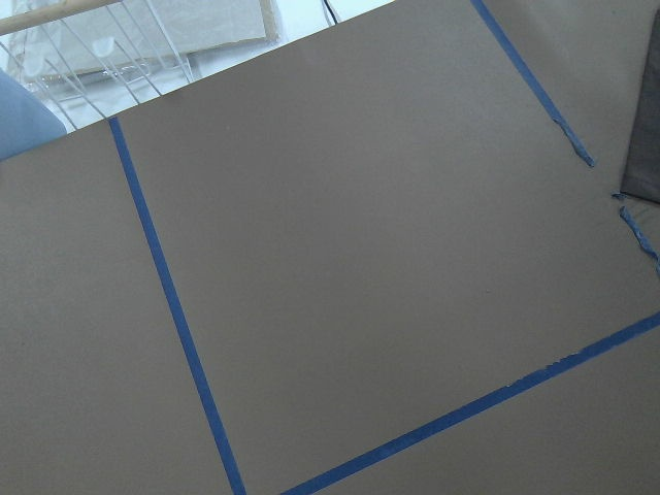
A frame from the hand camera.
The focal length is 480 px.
| point <421, 345> depth from viewpoint | 41 cm |
| camera depth of point <605, 337> | 40 cm |
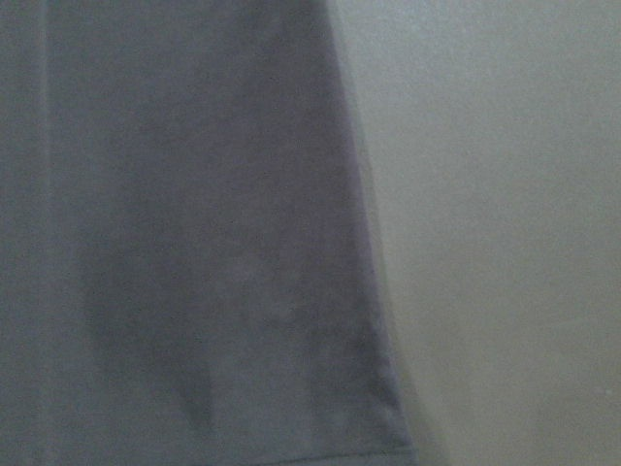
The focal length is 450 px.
| point <206, 293> depth from viewpoint | 17 cm |
| camera depth of point <454, 190> | 16 cm |
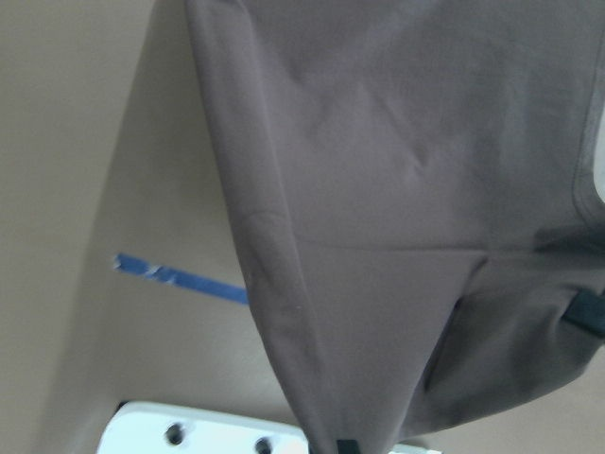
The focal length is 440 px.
| point <578, 227> depth from viewpoint | 36 cm |
| camera depth of point <34, 239> | 24 cm |
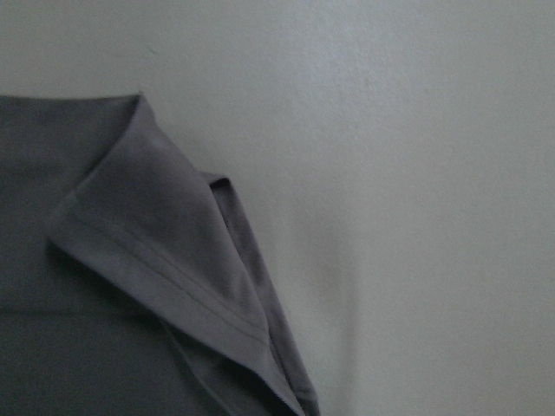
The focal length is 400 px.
| point <237, 37> depth from viewpoint | 21 cm |
| camera depth of point <495, 224> | 22 cm |
